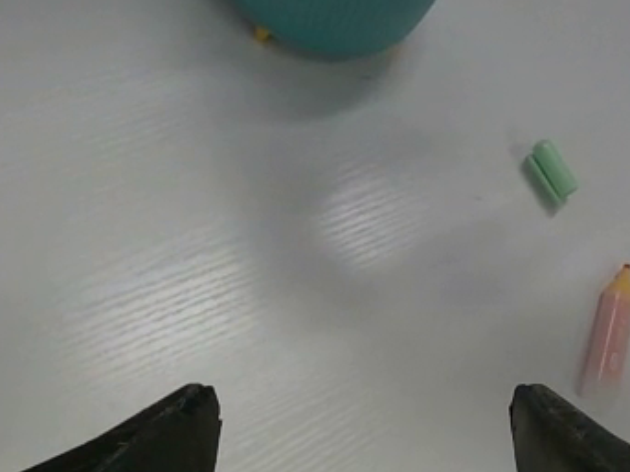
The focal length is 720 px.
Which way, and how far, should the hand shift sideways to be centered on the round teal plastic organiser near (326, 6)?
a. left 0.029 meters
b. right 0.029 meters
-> a
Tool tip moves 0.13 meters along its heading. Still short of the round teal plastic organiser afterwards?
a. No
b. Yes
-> b
